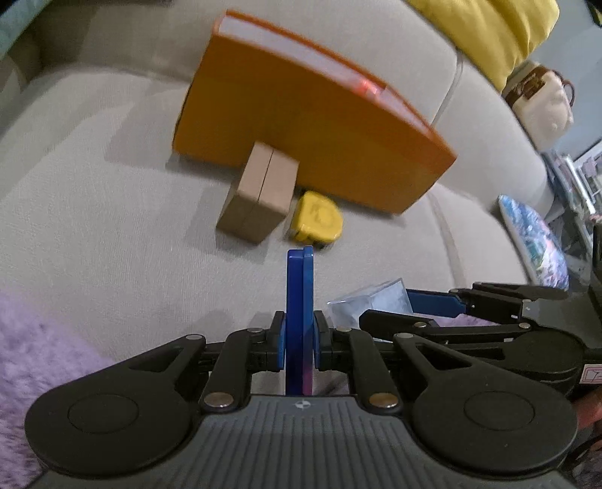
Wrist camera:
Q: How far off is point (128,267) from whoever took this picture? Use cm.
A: 17.2cm.
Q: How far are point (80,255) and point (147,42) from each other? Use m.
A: 0.320m.
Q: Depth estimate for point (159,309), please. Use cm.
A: 17.0cm.
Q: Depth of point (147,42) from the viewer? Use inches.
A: 10.3in.
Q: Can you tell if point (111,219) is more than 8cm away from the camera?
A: Yes.
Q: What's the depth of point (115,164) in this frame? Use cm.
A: 20.4cm.
